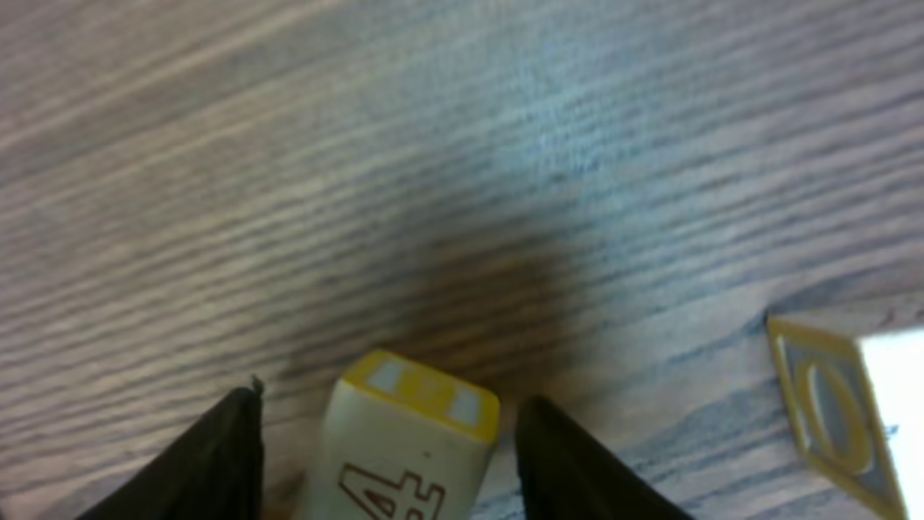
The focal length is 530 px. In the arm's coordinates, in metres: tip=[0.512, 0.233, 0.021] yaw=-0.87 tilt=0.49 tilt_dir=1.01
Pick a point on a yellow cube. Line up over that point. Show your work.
Yellow cube: pixel (409, 430)
Where the gripper would land: (401, 419)
Error right in the image ≈ 0.003 m
Error up in the image ≈ 0.000 m
Image right, in the arm's axes = (cos(yaw), sin(yaw)) = (cos(-0.87), sin(-0.87)) = (0.645, -0.764)
Image up, in the arm's axes = (-sin(yaw), cos(yaw)) = (0.764, 0.645)
Move = error right · image right + error up · image up = 0.003 · (0.645, -0.764) + 0.000 · (0.764, 0.645) = (0.002, -0.002) m
New position = tip + move = (0.512, 0.233) + (0.002, -0.002) = (0.514, 0.231) m
Distance to move = √(0.002² + (-0.002)²) = 0.003 m
Lined up already (within 0.02 m)? 0.003 < 0.02, so yes
